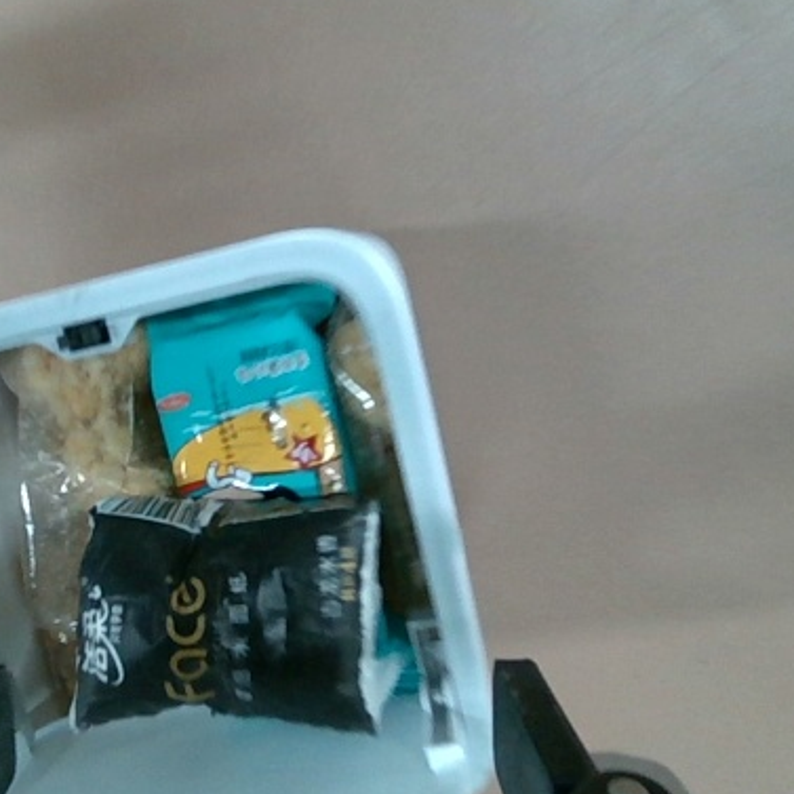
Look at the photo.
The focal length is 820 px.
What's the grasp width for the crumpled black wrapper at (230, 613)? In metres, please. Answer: Close to 0.052 metres.
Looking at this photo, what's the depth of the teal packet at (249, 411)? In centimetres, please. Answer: Around 21.0 centimetres.
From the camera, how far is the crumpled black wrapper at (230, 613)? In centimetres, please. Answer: Estimated at 19.3 centimetres.
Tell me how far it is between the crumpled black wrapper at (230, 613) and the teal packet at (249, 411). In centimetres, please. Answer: That's roughly 5.0 centimetres.
